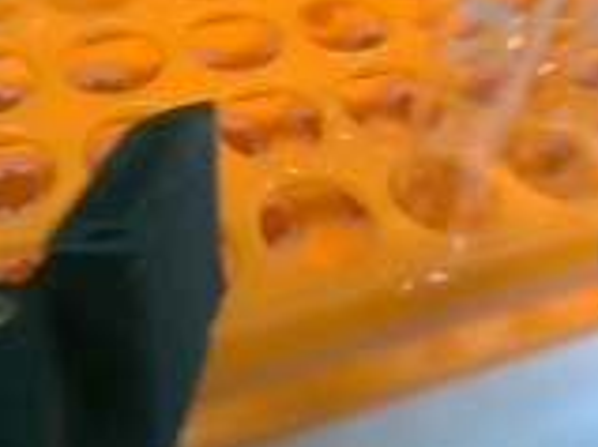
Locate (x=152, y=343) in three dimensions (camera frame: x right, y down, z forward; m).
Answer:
(-0.013, 0.011, 0.075)

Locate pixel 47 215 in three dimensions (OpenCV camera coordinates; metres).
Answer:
(-0.038, -0.001, 0.126)

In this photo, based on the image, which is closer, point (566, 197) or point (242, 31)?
point (566, 197)

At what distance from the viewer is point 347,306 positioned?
0.121 meters

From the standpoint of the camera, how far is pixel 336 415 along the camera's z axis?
0.146 metres

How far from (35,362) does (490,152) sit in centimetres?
9.6

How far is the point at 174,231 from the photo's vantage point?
0.265 ft

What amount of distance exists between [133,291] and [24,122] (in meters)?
0.075

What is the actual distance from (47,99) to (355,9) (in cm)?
6.4

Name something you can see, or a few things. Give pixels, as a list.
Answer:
- uncapped clear glass tube (505,28)

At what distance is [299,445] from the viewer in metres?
0.157

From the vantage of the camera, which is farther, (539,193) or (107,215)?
(539,193)

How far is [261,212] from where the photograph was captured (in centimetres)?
13.0

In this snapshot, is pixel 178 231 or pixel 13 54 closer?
pixel 178 231

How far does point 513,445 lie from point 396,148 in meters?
0.064

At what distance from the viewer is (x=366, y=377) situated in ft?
0.471

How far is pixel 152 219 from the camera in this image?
76mm

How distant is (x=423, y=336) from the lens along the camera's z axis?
142 millimetres
